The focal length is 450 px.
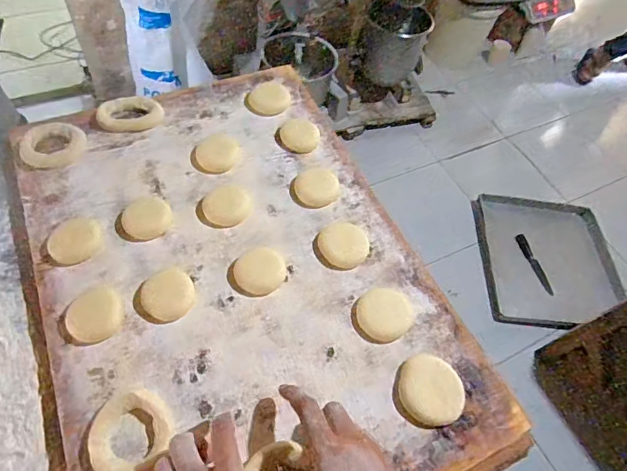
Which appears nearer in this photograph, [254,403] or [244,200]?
[254,403]

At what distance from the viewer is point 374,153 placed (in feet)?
6.601

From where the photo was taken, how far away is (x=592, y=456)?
1.464 metres

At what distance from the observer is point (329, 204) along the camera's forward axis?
0.598 metres

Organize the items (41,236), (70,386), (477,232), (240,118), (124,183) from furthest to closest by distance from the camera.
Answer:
(477,232)
(240,118)
(124,183)
(41,236)
(70,386)

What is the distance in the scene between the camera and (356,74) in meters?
1.869

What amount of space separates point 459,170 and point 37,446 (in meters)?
1.772

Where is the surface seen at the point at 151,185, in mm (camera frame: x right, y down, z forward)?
(-214, -67, 584)

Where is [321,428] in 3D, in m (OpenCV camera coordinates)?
(0.007, 0.162, 0.388)

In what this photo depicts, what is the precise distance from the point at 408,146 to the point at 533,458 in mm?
1264

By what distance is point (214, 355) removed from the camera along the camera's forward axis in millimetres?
480

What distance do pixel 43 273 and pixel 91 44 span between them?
1469 mm

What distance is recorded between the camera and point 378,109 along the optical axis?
6.246 feet

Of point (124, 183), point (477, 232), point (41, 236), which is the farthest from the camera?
point (477, 232)

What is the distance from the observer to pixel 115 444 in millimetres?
424

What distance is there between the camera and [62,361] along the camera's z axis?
45.9cm

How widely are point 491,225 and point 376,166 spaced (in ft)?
1.752

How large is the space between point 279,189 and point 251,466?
0.331 metres

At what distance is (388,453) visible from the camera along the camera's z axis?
0.449 m

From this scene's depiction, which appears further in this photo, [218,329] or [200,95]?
[200,95]

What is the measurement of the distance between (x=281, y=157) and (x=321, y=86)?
1287 mm

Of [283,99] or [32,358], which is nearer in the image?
[32,358]

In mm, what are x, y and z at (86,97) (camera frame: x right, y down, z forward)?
(-1024, -622, 1977)
